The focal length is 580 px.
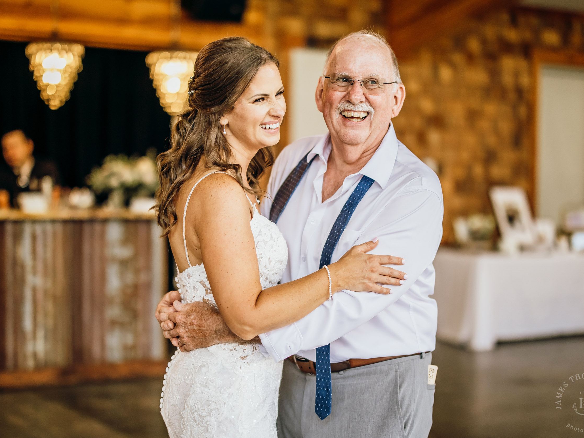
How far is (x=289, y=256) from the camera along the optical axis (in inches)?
76.0

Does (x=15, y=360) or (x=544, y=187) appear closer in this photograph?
(x=15, y=360)

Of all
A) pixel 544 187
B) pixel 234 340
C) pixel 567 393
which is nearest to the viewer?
pixel 234 340

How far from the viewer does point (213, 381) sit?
1.73 metres

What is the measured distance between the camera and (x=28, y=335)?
4518 millimetres

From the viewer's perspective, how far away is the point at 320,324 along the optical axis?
160 centimetres

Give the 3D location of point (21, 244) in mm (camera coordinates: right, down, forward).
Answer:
(-2115, 199, 4514)

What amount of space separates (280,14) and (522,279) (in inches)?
154

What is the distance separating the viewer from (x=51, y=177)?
6.30 metres

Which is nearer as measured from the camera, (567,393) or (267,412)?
(267,412)

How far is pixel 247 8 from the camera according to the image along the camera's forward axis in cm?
656

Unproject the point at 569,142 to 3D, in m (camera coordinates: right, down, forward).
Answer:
(3.85, -1.06, 7.98)

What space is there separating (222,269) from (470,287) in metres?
4.20

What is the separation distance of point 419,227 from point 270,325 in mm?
512

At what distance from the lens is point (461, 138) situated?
7505 millimetres

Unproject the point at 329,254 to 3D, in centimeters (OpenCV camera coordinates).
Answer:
(11, 10, 170)

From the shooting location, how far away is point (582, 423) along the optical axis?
3713 mm

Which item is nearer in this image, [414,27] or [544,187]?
[414,27]

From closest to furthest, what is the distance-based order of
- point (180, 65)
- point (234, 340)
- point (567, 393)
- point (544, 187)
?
point (234, 340) → point (567, 393) → point (180, 65) → point (544, 187)

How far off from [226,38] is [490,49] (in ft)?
21.9

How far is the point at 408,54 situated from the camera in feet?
22.7

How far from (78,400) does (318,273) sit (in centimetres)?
327

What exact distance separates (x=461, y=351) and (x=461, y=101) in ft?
11.7
